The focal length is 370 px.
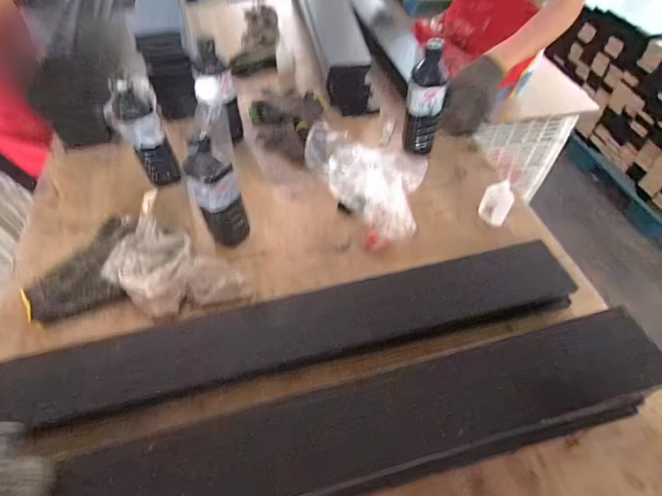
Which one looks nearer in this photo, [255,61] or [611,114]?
[255,61]

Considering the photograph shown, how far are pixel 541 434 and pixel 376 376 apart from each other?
216 millimetres

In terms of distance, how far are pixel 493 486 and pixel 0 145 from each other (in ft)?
3.933

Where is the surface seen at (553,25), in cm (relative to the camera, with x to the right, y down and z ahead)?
(45.3, -45.5, 76.0)

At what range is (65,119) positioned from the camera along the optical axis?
2.449 ft

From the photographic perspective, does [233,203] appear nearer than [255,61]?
Yes

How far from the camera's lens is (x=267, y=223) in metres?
0.647

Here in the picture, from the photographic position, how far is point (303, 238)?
24.91 inches

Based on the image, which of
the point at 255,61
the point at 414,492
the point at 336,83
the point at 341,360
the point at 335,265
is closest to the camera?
the point at 414,492

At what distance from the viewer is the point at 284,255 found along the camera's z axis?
615 millimetres

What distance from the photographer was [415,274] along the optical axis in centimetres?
57.9

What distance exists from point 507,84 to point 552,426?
93.1cm

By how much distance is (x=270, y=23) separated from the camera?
108.8 centimetres

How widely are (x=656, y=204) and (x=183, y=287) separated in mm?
1968

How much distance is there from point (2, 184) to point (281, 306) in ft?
3.235

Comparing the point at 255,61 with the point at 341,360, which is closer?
the point at 341,360

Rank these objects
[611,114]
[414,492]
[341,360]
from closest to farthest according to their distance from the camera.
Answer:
[414,492] → [341,360] → [611,114]

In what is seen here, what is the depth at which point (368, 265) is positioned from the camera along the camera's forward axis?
59.4 centimetres

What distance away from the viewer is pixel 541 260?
0.527 m

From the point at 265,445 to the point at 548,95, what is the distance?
1.346 m

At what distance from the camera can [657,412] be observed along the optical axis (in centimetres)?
45.7

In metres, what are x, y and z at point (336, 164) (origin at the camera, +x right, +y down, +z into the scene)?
(0.010, -0.145, 0.648)

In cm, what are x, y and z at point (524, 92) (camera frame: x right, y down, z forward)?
(66.4, -53.5, 128.0)
